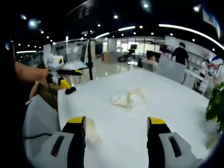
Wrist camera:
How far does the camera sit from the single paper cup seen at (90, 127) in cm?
Around 19.2 cm
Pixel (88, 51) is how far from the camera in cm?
Around 71.2 cm
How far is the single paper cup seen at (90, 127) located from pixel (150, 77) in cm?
Around 85.3 cm
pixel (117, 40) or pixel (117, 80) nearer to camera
Pixel (117, 80)
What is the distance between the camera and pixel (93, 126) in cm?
Around 19.4 cm
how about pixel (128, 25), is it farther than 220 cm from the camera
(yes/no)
Yes
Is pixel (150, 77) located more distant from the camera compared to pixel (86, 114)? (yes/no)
Yes
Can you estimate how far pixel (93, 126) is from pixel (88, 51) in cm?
Around 74.7 cm
